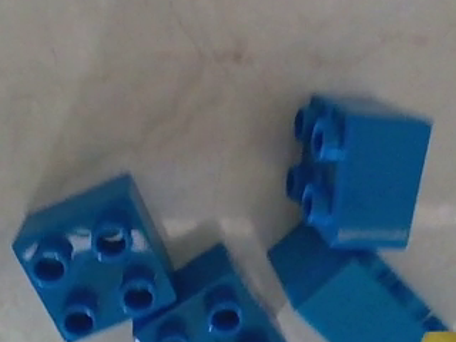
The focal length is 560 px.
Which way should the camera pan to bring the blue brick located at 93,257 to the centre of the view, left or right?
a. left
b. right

a

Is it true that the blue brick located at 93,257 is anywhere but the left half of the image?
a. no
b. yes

a

